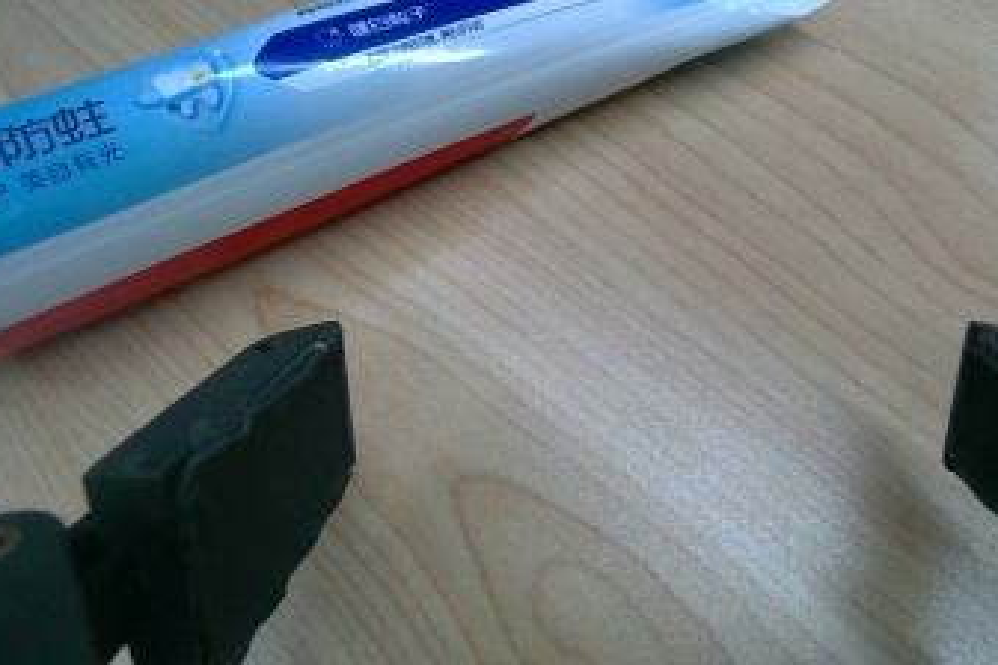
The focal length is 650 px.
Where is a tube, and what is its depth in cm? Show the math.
Pixel: (262, 146)
Endpoints: (321, 1), (396, 189)
Apparent size = sqrt((396 - 321)**2 + (189 - 1)**2) = 202 px
True size ~ 3.7 cm
Distance from the camera = focal length * true size / apparent size = 650 * 3.7 / 202 = 11.9 cm
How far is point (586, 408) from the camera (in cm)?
11.5
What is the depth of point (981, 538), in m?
0.102
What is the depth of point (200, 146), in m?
0.109
